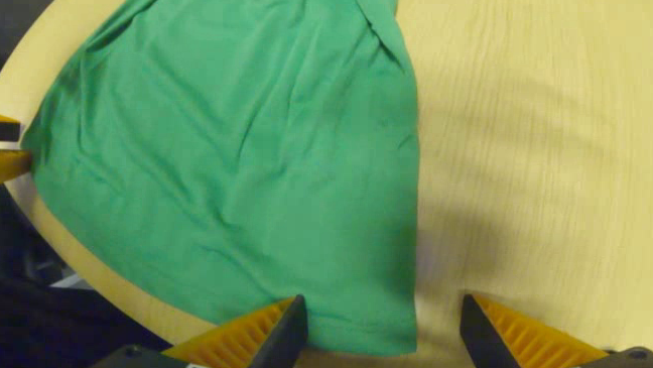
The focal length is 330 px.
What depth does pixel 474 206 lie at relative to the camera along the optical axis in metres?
0.140

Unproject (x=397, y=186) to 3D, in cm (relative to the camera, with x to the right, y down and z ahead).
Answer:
(3.3, 0.1, 14.8)

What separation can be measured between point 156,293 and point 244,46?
0.177m

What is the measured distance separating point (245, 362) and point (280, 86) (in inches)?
5.97

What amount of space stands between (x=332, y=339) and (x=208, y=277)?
0.233 ft

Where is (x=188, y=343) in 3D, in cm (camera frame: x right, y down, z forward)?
(-5.5, 6.8, 10.0)

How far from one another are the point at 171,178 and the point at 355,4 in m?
0.169

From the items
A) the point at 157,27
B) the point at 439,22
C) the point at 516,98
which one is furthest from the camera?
the point at 157,27

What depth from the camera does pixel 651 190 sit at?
0.115m

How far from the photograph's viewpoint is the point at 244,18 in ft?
0.637

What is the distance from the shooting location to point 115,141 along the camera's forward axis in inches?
7.24

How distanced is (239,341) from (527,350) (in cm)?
10.4

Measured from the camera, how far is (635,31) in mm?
141

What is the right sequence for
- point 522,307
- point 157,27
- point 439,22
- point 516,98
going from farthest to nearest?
1. point 157,27
2. point 439,22
3. point 516,98
4. point 522,307

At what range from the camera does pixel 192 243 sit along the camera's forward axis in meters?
0.159

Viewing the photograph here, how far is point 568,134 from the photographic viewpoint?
13.7cm

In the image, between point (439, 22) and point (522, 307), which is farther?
point (439, 22)

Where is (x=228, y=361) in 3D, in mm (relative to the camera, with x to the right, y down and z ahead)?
(-37, 68, 91)

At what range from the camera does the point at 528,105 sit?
0.483 ft

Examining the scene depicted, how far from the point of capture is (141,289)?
16.5cm

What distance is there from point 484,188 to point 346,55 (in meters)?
0.112

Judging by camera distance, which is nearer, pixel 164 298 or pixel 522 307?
pixel 522 307

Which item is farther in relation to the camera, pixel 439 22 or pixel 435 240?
pixel 439 22
